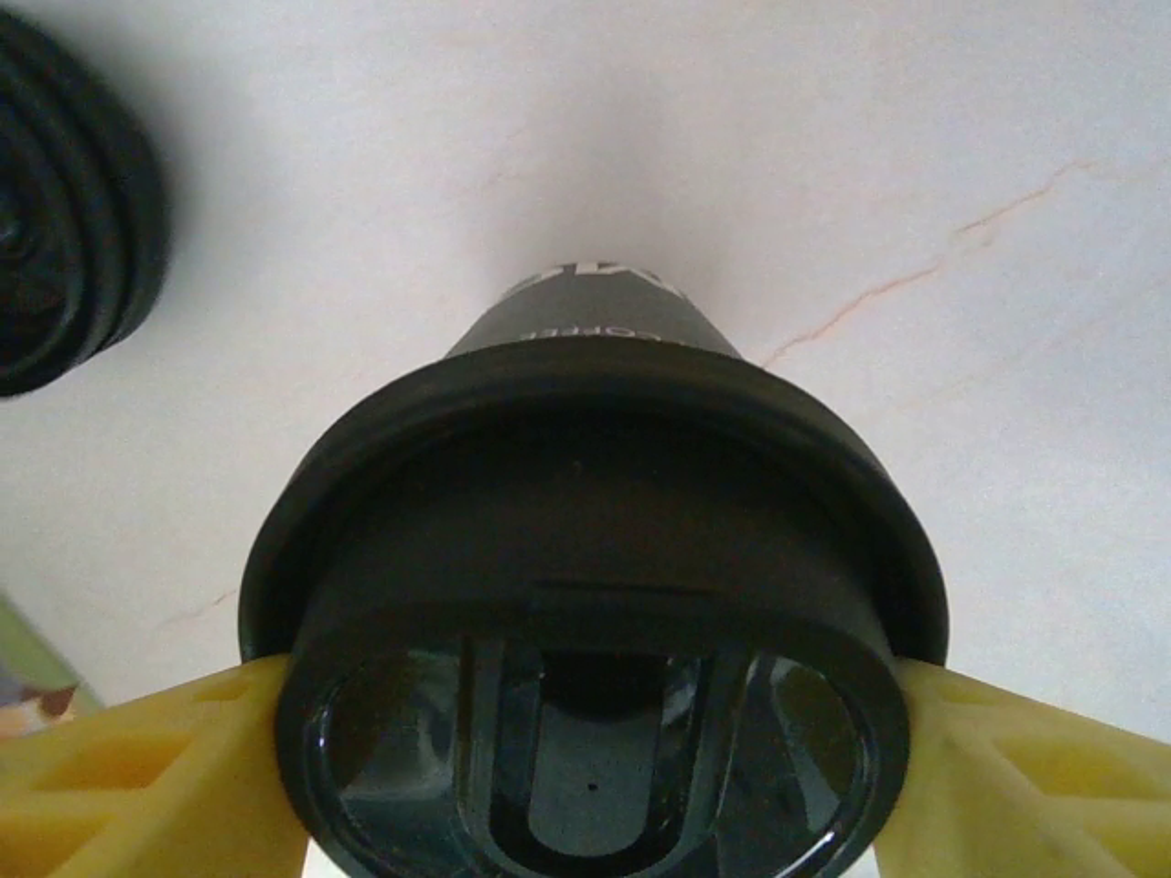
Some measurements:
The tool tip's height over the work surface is 13.3 cm.
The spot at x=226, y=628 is 0.0 cm above the work surface.
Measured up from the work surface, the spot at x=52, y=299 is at 2.8 cm.
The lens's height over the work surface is 20.5 cm.
